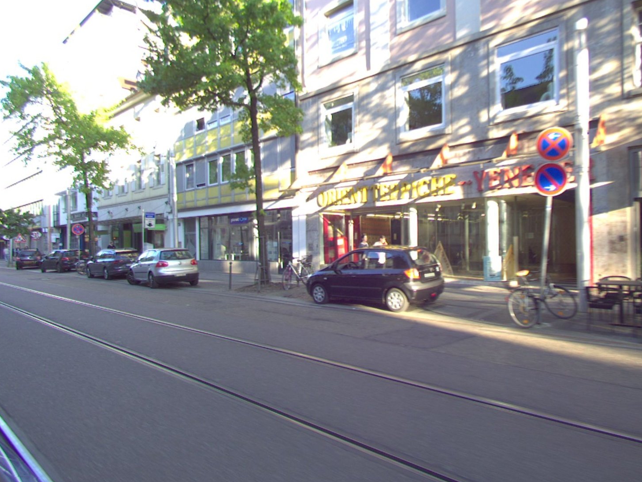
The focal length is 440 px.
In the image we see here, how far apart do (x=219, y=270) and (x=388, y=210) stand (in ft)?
37.7

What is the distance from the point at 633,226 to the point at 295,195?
42.3ft

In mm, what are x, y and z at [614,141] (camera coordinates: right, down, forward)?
(7538, -2477, 10773)

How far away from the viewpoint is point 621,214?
1066 cm

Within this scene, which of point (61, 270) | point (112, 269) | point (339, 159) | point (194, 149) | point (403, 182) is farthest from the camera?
point (61, 270)

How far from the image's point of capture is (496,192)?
13.1 metres

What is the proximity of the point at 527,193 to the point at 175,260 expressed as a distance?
12.9m

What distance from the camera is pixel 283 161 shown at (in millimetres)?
20477

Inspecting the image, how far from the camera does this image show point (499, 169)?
13.0m

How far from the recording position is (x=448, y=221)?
24427 millimetres

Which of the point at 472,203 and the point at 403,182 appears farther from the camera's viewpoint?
the point at 403,182

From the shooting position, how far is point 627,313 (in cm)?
826

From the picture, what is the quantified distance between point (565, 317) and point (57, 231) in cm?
5259

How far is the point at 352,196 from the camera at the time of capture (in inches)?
681

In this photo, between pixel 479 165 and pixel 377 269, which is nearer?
pixel 377 269

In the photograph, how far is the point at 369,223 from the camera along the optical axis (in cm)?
2119

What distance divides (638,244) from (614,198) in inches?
50.3

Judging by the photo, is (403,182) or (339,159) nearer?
(403,182)

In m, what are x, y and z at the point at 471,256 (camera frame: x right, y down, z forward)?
(6.85, 0.67, 19.54)

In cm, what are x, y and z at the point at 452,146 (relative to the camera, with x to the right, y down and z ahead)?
(435, -302, 1421)

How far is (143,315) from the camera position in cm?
1008

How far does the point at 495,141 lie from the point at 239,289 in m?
9.77

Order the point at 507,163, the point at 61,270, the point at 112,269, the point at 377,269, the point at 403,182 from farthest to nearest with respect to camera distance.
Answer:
the point at 61,270 > the point at 112,269 > the point at 403,182 > the point at 507,163 > the point at 377,269
